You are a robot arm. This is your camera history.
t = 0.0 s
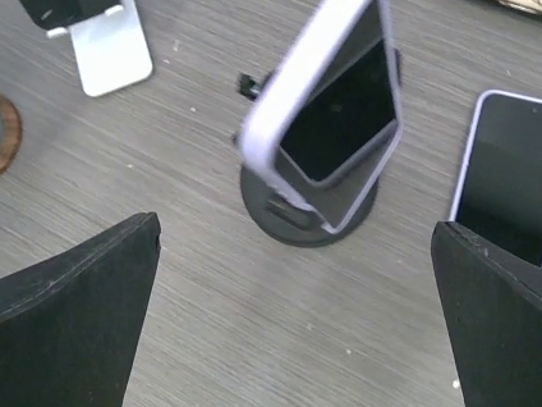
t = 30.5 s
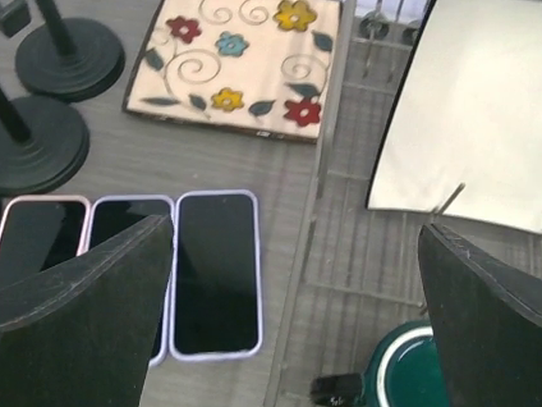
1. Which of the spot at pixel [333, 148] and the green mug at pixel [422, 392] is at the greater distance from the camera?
spot at pixel [333, 148]
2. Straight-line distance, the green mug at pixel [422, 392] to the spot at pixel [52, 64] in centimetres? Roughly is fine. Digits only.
47
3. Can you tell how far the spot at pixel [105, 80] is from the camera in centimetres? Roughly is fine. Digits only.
53
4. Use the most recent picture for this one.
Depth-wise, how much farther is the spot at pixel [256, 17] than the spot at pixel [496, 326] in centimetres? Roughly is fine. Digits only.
49
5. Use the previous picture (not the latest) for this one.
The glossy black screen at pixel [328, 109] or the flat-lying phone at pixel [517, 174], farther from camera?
flat-lying phone
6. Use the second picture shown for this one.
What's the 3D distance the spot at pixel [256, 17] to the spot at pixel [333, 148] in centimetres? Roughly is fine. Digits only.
19
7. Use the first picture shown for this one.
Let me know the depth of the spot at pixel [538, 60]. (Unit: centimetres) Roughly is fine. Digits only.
40
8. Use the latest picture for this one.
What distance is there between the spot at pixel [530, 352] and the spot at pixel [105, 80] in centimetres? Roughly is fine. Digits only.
52
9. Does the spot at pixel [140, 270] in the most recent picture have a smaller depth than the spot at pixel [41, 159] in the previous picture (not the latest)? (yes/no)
Yes
